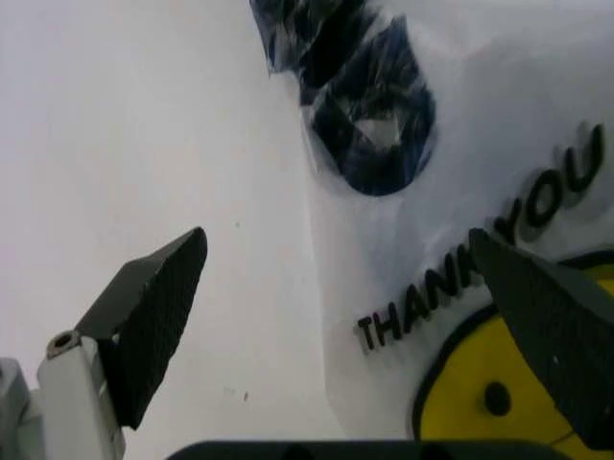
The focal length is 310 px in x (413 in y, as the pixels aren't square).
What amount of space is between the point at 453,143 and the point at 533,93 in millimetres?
38

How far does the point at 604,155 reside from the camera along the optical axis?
144 mm

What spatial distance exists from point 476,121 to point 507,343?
0.09 m

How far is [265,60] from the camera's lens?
0.656 feet

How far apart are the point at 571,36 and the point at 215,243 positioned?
246 millimetres

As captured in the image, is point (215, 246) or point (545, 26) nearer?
point (545, 26)

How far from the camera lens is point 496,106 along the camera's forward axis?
0.497ft

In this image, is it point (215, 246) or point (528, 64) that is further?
point (215, 246)

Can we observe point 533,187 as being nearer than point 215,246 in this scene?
Yes

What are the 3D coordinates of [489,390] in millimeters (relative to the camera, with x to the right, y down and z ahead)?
(108, 69, 179)

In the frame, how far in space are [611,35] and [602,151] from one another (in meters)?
0.04

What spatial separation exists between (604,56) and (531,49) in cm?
2.8

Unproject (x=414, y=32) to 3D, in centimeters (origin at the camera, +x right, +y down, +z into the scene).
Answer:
(5.7, -7.6, 15.8)

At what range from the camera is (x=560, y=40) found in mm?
142

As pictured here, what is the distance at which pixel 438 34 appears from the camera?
156 millimetres

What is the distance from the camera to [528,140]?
0.493ft

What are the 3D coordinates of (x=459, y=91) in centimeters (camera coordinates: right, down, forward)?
(7.8, -5.3, 15.5)

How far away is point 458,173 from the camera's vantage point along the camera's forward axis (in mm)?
161

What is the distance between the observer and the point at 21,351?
0.49 meters

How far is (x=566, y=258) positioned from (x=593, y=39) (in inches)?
3.03

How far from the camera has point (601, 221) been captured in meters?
0.15
